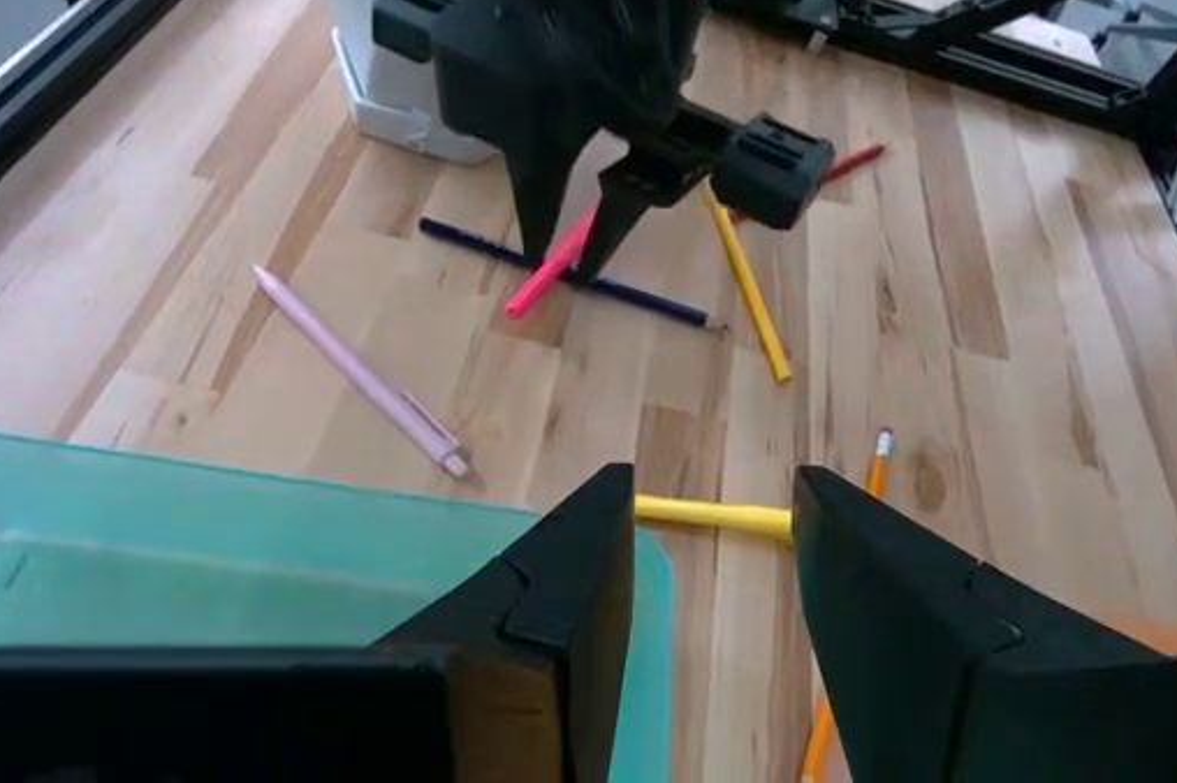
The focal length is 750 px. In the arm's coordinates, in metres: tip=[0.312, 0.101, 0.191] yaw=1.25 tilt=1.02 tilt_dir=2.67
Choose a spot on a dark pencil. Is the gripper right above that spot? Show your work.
Dark pencil: pixel (649, 302)
Going straight down, the gripper lands at: (557, 767)
Offset right in the image ≈ 0.031 m
Offset up in the image ≈ 0.225 m
Image right, in the arm's axes = (cos(yaw), sin(yaw)) = (cos(1.25), sin(1.25)) = (0.315, 0.949)
Image up, in the arm's axes = (-sin(yaw), cos(yaw)) = (-0.949, 0.315)
Move = offset right · image right + offset up · image up = 0.031 · (0.315, 0.949) + 0.225 · (-0.949, 0.315) = (-0.204, 0.100) m
Goal = tip + move = (0.312, 0.101) + (-0.204, 0.100) = (0.108, 0.201) m
Length of the move = √((-0.204)² + 0.100²) = 0.227 m
Lined up (within 0.02 m)? 0.227 ≥ 0.02, so no
